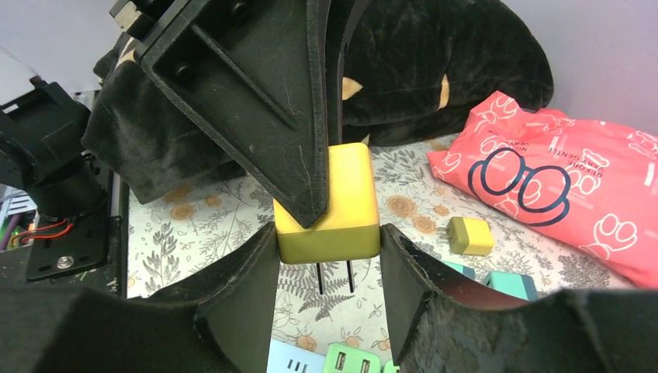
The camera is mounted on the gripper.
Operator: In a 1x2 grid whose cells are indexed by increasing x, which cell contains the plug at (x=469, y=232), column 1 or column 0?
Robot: Column 1.
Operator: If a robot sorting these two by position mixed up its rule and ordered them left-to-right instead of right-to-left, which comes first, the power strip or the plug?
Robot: The power strip.
